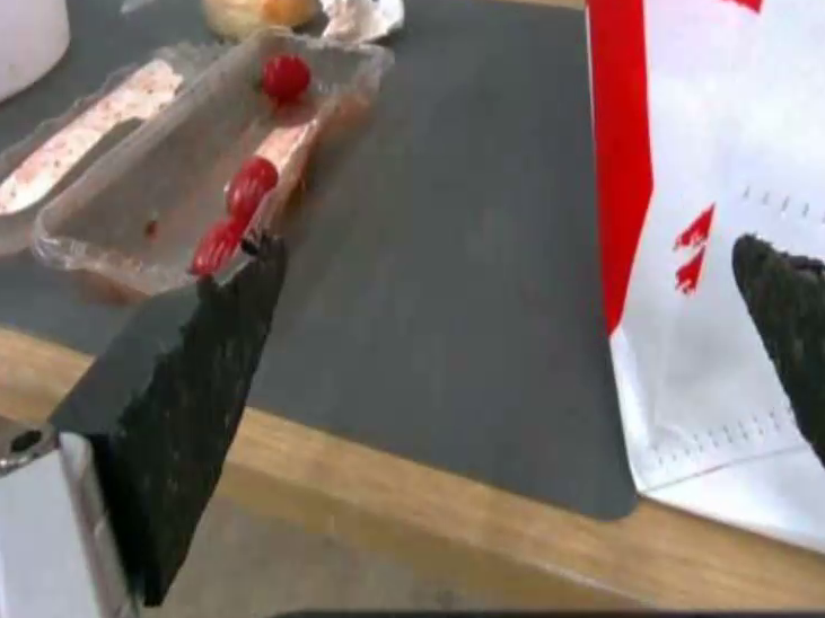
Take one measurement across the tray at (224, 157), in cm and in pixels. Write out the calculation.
Physical size ≈ 20.1 cm
Endpoints: (90, 272), (357, 45)
Size in the image = √((357 − 90)² + (272 − 45)²) = 350 px
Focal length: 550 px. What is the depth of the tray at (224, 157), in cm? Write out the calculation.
Depth = focal length × physical size / size in the image = 550 × 20.1 / 350 = 31.6 cm
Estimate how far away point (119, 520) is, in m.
0.073
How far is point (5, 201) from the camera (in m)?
0.297
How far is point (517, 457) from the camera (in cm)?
21.5
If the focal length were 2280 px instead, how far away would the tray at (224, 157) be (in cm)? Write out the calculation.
Depth = focal length × physical size / size in the image = 2280 × 20.1 / 350 = 130.9 cm
